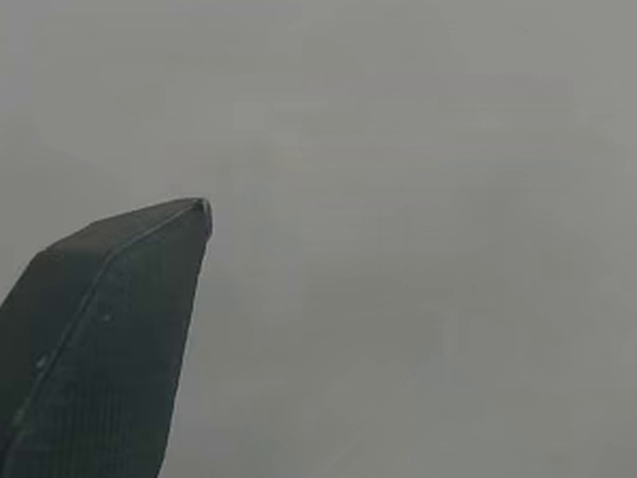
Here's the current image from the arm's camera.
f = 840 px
### What is the direct line distance between pixel (69, 338) and pixel (32, 379)? (Unit: mm)
4 millimetres

### Distance of pixel (32, 379) from the lens?
(1) 37 millimetres (2) 66 millimetres
2

### From the camera's point of view, is pixel (113, 421) more than 49 millimetres away?
(1) Yes (2) No
1

